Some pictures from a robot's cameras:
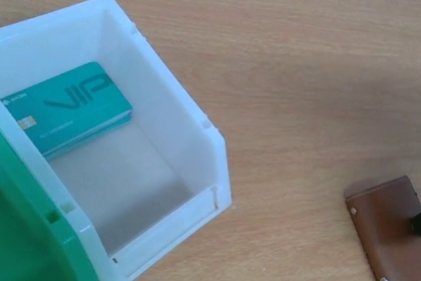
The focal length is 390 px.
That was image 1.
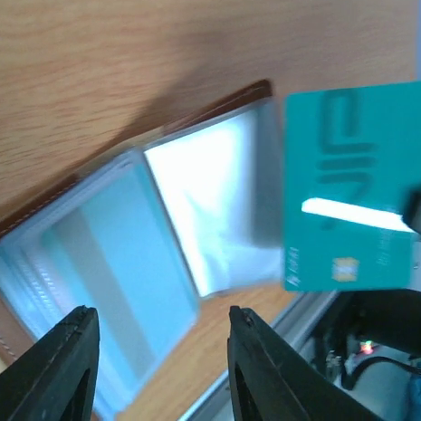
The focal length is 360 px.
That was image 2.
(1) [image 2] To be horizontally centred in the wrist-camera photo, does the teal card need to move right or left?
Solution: left
